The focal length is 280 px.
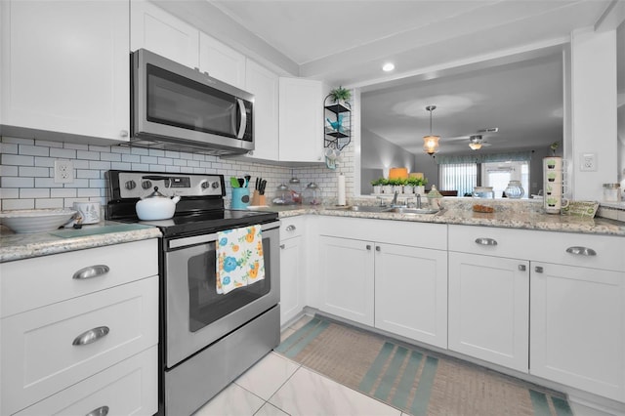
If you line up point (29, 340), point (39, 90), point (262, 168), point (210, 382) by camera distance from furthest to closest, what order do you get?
point (262, 168) → point (210, 382) → point (39, 90) → point (29, 340)

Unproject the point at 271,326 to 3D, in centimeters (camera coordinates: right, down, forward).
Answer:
(-27, 79, 188)

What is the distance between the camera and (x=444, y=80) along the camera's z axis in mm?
3629

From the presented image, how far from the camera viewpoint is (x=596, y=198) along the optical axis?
6.17 ft

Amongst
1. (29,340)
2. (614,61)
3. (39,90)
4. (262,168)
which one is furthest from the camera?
(262,168)

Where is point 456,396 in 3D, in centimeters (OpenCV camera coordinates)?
(77, 100, 150)

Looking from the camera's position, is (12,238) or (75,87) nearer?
(12,238)

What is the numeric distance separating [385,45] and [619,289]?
2.14 metres

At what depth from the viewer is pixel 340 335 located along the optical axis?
2105 millimetres

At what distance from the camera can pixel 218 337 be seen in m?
1.49

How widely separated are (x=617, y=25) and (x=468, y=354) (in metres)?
2.24

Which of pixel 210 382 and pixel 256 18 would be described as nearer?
pixel 210 382

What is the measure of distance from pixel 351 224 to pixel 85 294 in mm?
1579

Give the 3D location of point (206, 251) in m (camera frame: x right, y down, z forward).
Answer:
(-0.53, 0.22, 1.41)

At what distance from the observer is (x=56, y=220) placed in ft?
3.92

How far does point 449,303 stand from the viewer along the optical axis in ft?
5.73

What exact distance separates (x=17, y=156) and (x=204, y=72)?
1090 millimetres

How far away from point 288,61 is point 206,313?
2.30 meters

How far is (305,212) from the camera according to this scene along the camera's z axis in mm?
2271

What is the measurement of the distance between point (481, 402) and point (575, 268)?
834 mm

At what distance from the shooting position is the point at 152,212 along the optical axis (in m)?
1.48

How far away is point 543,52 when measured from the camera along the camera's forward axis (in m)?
2.07
